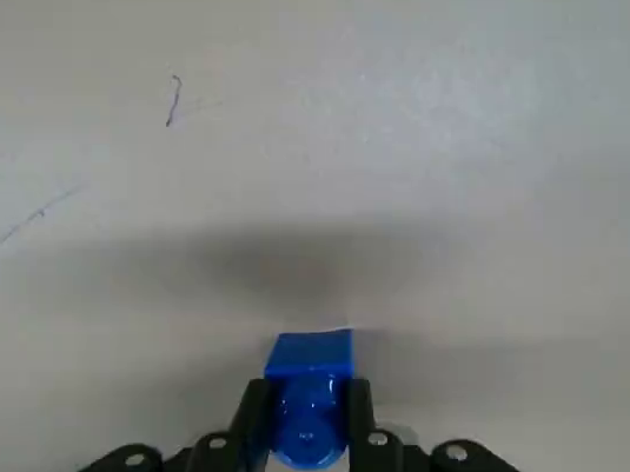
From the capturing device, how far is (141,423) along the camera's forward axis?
7.78 inches

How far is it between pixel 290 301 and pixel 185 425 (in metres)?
0.071

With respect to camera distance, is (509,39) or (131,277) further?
(131,277)

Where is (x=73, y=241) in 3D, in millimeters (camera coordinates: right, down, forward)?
(-100, 2, 193)

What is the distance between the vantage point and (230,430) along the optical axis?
11.7 centimetres

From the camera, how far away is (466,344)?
0.600 feet

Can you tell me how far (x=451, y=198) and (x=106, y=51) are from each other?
148 mm

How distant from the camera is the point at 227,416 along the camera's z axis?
7.65 inches

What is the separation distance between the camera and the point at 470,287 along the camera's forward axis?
18.1cm

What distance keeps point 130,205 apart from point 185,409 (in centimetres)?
8.9

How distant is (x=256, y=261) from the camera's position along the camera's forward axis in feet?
0.614

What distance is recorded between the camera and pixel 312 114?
17.9 cm

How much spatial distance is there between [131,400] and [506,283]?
0.165 metres

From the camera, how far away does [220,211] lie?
0.186 metres

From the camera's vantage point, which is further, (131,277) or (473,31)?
(131,277)

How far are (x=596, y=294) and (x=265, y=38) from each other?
16.6 cm

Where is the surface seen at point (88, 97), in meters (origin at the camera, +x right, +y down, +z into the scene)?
(-0.090, -0.056, 0.186)

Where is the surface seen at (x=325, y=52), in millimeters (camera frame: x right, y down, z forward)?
(4, -71, 177)

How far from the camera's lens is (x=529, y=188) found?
17.5 centimetres
